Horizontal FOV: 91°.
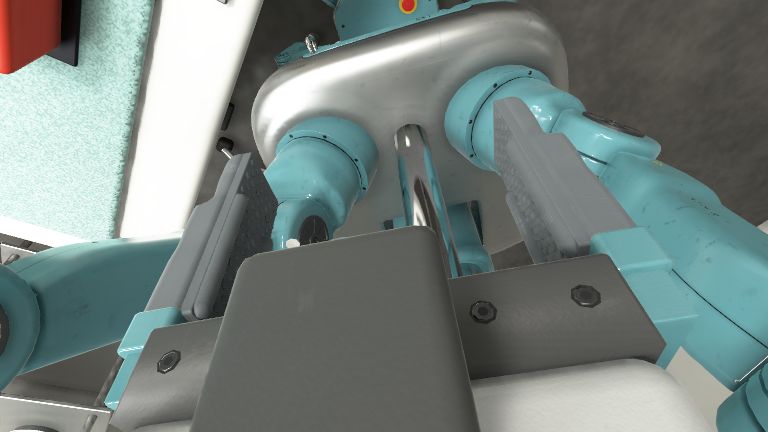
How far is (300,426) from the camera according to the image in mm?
39

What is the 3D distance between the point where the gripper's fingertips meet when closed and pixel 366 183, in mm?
424

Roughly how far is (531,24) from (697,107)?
1.524 m

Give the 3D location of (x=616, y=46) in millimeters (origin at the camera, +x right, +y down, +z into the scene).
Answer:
(839, -611, 1372)

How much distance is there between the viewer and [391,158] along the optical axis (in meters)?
0.615

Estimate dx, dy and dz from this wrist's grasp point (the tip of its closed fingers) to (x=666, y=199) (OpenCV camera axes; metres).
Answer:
(0.217, 0.012, 0.132)

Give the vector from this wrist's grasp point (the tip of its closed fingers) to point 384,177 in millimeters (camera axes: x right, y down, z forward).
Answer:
(4, -40, 483)

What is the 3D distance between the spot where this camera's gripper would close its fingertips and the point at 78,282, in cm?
23.4

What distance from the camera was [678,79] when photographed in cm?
146.8

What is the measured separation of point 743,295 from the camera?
216 mm

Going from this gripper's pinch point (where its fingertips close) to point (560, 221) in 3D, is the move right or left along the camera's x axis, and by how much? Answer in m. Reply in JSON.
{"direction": "right", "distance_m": 0.046}

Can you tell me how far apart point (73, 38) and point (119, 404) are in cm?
69.2

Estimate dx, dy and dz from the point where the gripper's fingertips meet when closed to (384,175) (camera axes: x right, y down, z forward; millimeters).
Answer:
(4, -43, 480)

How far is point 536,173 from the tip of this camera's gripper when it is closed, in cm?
6.8

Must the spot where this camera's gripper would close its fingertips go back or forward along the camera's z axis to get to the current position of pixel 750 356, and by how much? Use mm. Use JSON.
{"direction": "forward", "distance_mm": 55}

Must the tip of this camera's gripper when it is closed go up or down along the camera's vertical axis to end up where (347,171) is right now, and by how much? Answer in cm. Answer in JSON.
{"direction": "up", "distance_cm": 3.8}

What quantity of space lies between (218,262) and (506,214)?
0.663 meters

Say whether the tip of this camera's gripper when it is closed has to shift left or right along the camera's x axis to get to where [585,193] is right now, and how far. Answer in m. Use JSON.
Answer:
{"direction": "right", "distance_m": 0.054}

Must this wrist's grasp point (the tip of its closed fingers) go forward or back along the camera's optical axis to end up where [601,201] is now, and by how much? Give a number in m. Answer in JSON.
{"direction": "back", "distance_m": 0.062}

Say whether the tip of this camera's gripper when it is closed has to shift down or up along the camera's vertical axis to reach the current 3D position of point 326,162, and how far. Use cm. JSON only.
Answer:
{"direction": "up", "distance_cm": 4.8}
